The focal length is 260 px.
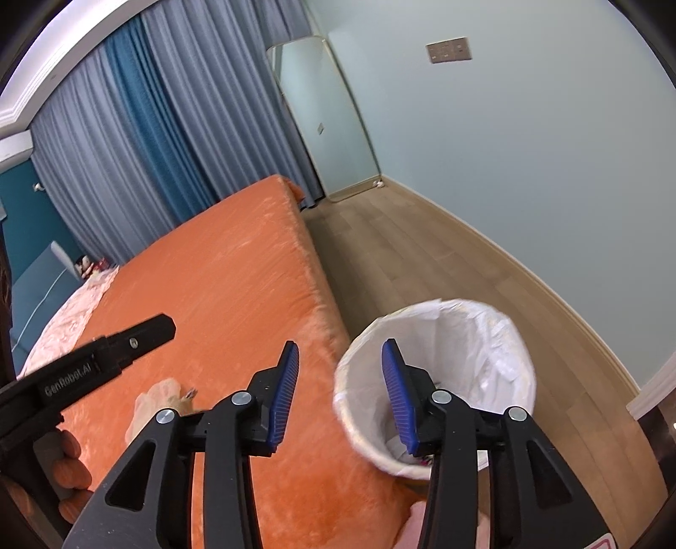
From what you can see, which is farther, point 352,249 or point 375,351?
point 352,249

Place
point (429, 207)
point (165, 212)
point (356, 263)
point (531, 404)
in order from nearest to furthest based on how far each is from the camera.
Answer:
1. point (531, 404)
2. point (356, 263)
3. point (429, 207)
4. point (165, 212)

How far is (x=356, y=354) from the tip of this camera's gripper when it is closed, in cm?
22.7

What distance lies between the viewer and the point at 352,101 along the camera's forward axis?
5.629 ft

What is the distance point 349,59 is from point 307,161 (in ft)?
2.951

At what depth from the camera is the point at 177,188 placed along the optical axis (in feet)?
5.569

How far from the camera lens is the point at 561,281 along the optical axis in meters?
0.693

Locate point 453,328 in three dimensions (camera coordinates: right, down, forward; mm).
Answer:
(175, 69, 372)

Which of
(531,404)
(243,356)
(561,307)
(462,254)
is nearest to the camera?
(531,404)

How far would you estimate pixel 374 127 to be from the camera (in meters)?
1.674

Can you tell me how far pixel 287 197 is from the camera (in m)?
1.108

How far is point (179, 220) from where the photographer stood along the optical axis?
182.2 centimetres

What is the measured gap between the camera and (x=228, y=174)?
1771 mm

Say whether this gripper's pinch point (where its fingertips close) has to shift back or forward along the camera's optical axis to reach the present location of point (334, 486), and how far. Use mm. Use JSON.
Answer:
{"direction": "forward", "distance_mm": 115}

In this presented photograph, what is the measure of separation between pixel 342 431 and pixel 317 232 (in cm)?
156.1

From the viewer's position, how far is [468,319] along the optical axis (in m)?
0.343

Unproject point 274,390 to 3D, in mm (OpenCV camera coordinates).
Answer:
(-23, 39, 88)

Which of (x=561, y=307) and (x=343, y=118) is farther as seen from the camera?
(x=343, y=118)

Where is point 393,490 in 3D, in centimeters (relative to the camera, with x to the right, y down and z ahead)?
(7.2, 27.2, 26.0)

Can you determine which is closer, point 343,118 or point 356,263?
point 356,263

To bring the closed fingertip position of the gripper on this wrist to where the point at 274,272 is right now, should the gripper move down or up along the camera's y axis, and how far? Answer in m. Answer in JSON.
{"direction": "up", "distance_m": 0.066}

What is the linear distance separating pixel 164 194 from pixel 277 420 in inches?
87.89

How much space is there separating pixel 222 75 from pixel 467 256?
2030mm

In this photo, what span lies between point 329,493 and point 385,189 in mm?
2008

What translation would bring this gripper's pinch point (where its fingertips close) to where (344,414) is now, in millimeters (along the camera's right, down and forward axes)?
(4, 116, 150)

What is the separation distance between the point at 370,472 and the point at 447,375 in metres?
0.242

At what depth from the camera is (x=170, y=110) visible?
4.332ft
